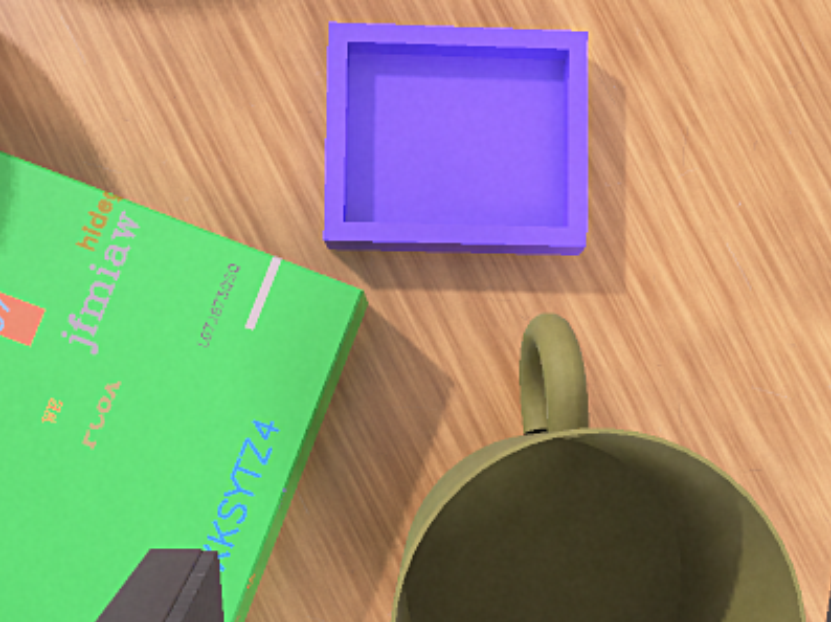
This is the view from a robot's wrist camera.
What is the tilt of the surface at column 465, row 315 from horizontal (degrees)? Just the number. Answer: 0
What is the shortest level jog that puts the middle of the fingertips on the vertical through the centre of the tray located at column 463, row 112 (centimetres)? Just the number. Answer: 12
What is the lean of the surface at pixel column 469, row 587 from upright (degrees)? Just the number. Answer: 90
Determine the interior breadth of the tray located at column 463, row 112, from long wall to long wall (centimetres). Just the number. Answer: 6
